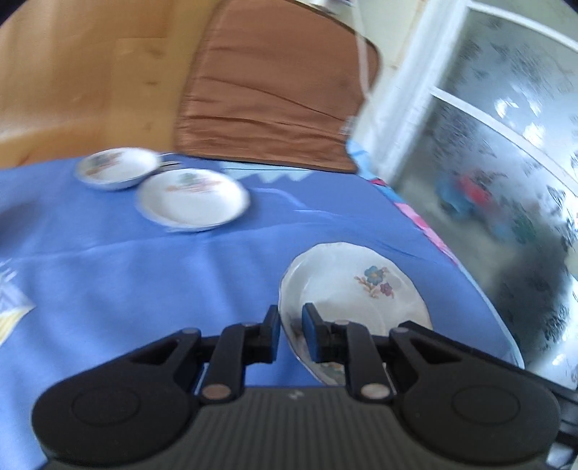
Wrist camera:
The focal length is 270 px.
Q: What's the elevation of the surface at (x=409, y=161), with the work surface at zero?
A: 1.6in
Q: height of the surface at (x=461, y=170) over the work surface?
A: 3.9in
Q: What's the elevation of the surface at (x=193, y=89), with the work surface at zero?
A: 3.5in
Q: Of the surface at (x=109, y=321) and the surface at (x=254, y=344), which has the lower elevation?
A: the surface at (x=109, y=321)
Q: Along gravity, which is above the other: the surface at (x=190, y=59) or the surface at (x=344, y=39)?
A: the surface at (x=344, y=39)
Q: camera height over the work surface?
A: 6.8in
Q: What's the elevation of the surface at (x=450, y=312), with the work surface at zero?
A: 0.0in
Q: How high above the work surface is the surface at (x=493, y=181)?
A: 4.9in
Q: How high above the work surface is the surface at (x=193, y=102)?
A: 2.5in
